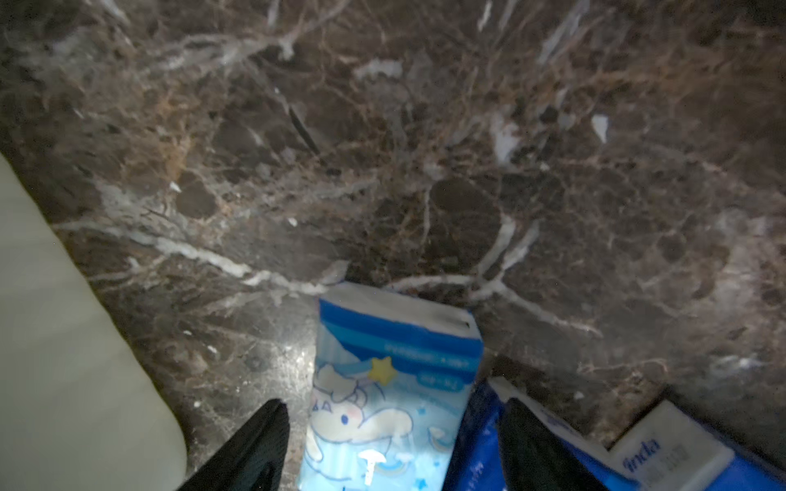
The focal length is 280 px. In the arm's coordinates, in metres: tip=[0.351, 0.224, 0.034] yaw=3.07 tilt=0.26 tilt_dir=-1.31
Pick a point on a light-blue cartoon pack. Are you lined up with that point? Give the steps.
Light-blue cartoon pack: pixel (390, 381)
Spot straight below the gripper: (390, 409)
Offset right in the picture ≈ 0.001 m
Offset up in the picture ≈ 0.014 m
Picture right, in the arm's axes = (cos(yaw), sin(yaw)) = (cos(3.07), sin(3.07)) = (-0.997, 0.072)
Picture up, in the arm's axes = (-sin(yaw), cos(yaw)) = (-0.072, -0.997)
Move = offset right × picture right + offset up × picture up = 0.001 × (-0.997, 0.072) + 0.014 × (-0.072, -0.997) = (-0.002, -0.014) m
New position = tip + move = (0.351, 0.224) + (-0.002, -0.014) = (0.349, 0.210) m
Length of the move = √((-0.002)² + (-0.014)²) = 0.014 m
Lined up (within 0.02 m)? 0.014 < 0.02, so yes
